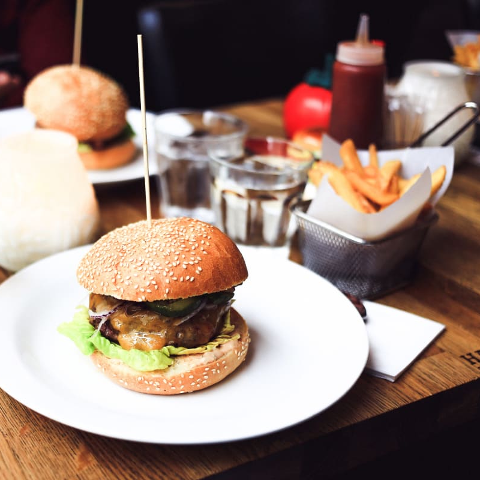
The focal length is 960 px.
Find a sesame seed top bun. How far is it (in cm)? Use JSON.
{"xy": [162, 260], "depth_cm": 64.2}
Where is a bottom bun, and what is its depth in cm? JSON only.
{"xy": [182, 366], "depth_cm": 63.5}
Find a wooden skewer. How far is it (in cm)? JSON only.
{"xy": [144, 129], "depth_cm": 65.6}
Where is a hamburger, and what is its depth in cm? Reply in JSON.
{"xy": [162, 306], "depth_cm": 65.2}
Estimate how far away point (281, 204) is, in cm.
81.6
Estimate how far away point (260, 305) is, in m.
0.735
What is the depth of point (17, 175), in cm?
75.8
